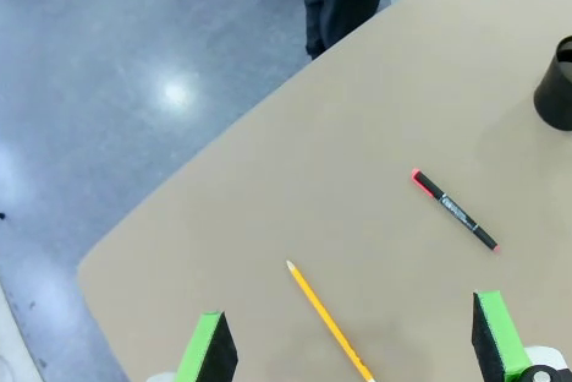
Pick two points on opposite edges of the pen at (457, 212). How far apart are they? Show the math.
Real span ≈ 14.0 cm
Opposite edges: (412, 171), (499, 251)
Span in the image = √((499 − 412)² + (251 − 171)²) = 118 px
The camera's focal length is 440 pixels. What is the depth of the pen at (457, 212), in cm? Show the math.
Depth = focal length × real span / span in the image = 440 × 14.0 / 118 = 52.2 cm
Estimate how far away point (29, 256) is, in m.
1.575
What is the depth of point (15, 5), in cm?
221.4
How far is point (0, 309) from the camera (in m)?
1.502
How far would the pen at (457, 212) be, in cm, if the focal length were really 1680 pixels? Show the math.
Depth = focal length × real span / span in the image = 1680 × 14.0 / 118 = 199.3 cm
